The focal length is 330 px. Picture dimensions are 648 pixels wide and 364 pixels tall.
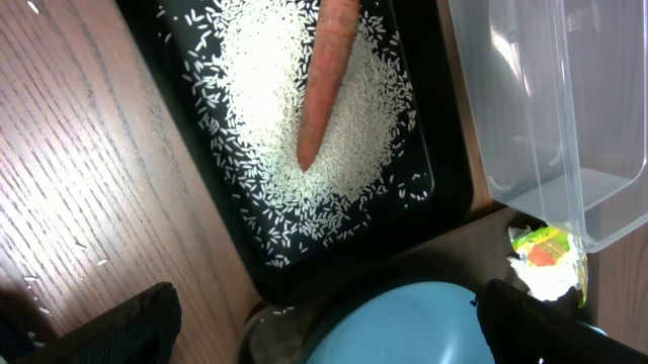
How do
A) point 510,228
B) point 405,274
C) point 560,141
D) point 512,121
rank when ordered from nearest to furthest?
point 560,141 → point 512,121 → point 405,274 → point 510,228

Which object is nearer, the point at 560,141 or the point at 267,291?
the point at 560,141

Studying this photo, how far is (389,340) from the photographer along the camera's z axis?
32.8 centimetres

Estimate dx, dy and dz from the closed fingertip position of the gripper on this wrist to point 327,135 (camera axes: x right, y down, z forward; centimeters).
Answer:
(0.2, -7.0, 16.2)

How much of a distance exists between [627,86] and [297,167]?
0.299 metres

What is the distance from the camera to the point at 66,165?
212 mm

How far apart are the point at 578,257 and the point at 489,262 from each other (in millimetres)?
88

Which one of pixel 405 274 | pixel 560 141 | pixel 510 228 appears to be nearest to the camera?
pixel 560 141

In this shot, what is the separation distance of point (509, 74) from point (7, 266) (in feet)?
1.217

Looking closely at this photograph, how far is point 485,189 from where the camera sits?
0.324 metres

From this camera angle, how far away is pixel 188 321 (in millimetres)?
263

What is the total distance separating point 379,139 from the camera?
10.70 inches

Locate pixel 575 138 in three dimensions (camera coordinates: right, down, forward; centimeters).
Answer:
(16.1, -2.9, 21.1)

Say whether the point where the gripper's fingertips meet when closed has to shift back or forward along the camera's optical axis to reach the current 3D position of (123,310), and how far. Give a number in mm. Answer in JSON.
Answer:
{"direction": "back", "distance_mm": 22}

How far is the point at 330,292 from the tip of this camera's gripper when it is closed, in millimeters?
211

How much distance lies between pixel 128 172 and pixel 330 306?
0.658 ft

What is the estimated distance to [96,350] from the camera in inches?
2.50

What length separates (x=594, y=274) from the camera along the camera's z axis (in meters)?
0.418

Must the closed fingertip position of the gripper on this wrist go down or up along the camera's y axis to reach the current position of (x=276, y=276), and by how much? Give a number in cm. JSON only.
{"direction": "down", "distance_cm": 4.4}

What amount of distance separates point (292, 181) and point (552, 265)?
28.0 centimetres

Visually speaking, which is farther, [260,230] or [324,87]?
[260,230]

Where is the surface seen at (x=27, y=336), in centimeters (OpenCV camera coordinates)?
(-21.0, 10.8, 22.9)

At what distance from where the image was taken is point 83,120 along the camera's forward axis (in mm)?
209

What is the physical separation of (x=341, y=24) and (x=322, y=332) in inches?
9.89

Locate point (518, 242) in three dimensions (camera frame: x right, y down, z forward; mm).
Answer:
(200, 62, 340)

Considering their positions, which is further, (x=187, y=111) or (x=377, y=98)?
(x=377, y=98)

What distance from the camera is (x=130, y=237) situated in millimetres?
235
